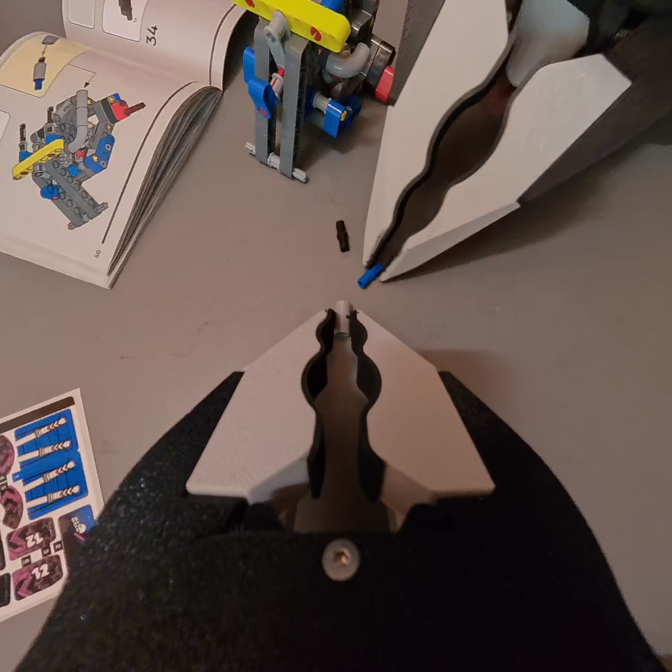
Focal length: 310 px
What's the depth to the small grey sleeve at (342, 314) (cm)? 15.2
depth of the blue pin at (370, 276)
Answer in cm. 15.5
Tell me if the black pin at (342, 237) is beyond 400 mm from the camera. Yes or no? No
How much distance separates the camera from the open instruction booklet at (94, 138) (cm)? 16.6
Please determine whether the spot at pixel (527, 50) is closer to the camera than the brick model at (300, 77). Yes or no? Yes
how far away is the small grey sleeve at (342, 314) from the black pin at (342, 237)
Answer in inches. 1.6
